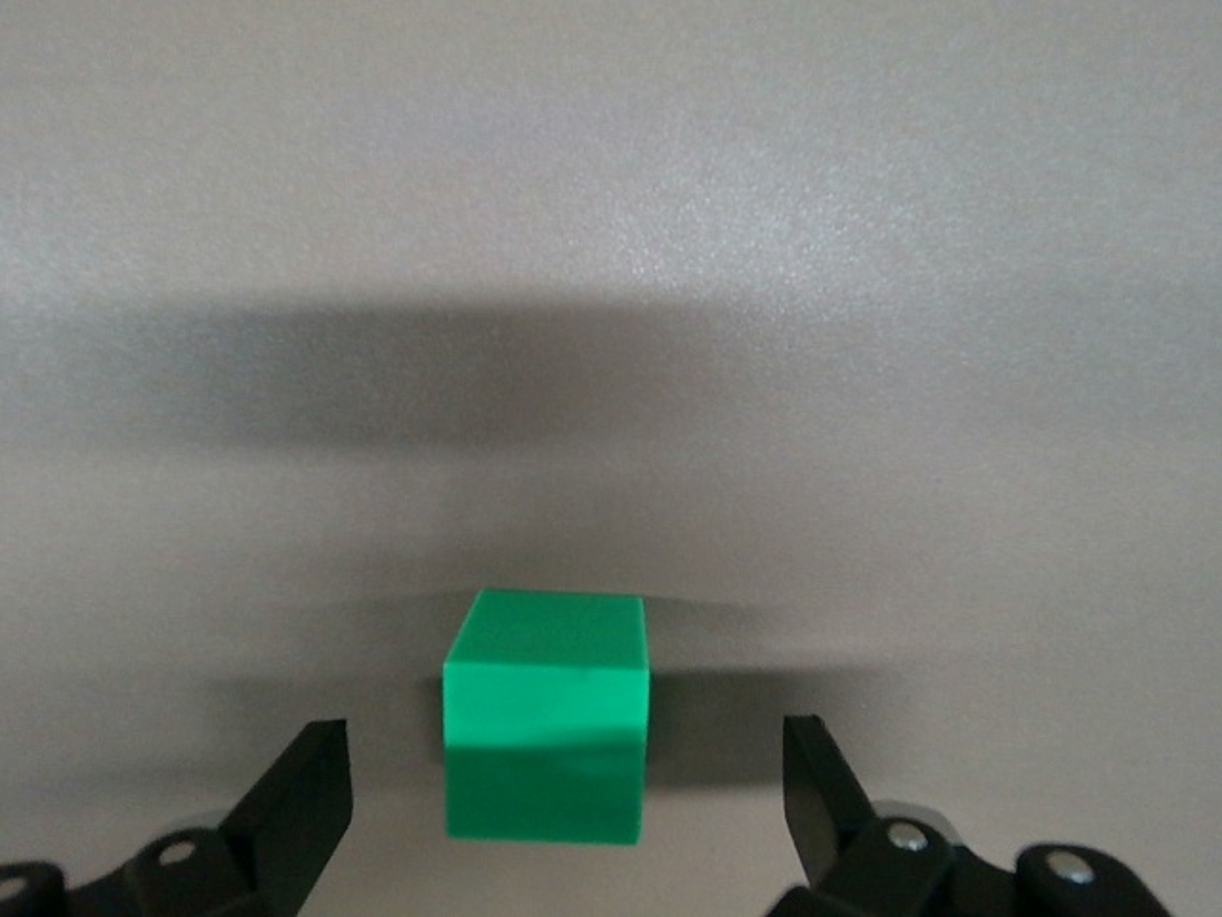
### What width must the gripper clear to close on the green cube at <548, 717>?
3.5cm

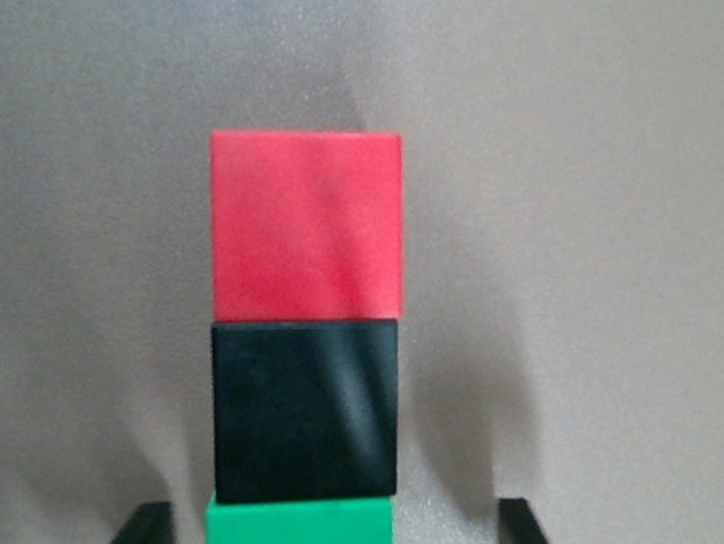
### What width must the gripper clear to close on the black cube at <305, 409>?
3.2cm

